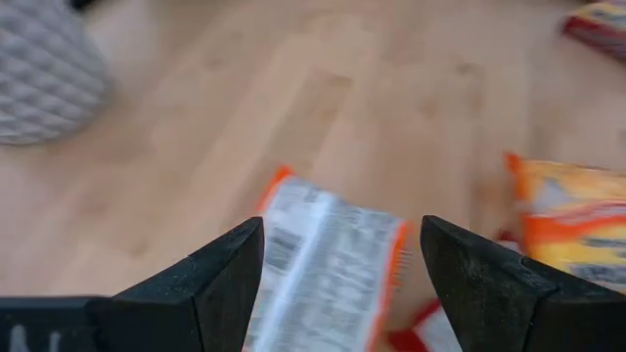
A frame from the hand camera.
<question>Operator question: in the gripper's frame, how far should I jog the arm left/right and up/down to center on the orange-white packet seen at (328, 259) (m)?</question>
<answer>left 0.002, then down 0.066</answer>
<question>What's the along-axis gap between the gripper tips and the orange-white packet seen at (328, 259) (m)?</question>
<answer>0.082</answer>
